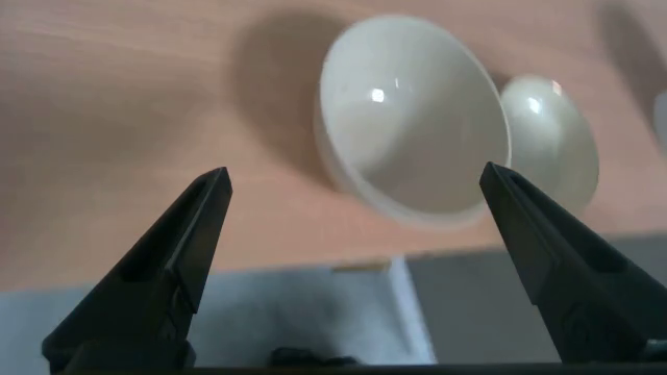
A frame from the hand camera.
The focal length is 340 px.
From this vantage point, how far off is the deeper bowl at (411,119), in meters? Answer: 0.297m
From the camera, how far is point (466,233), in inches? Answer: 12.7in
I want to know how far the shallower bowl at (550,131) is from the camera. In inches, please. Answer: 15.0in
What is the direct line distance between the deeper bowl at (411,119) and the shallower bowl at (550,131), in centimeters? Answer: 19.8cm
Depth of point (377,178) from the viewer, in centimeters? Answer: 28.3cm
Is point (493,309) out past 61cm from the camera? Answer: yes
